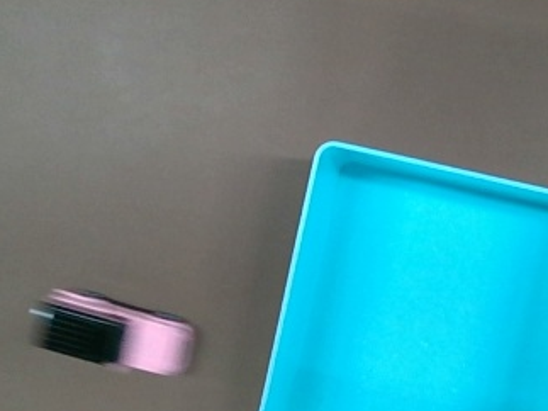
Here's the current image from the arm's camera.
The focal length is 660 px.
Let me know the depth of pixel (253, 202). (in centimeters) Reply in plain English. In camera coordinates, pixel (253, 202) has a depth of 61.4 cm.
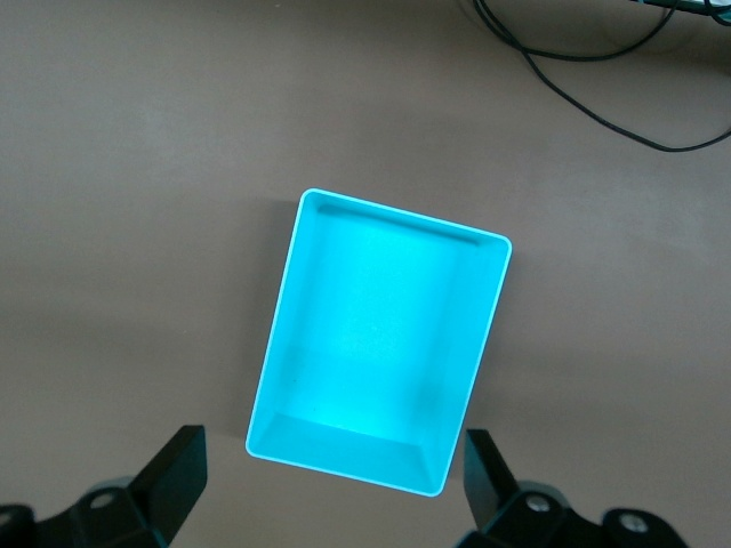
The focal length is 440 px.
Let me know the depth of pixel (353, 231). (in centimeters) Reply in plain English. In camera coordinates, pixel (353, 231) has a depth of 58.6 cm.
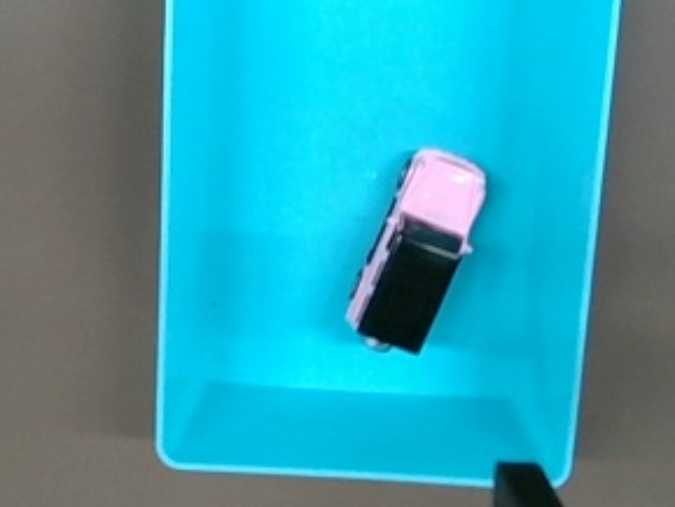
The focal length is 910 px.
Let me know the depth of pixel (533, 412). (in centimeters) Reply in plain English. In camera coordinates, pixel (533, 412) has a depth of 59.8 cm.
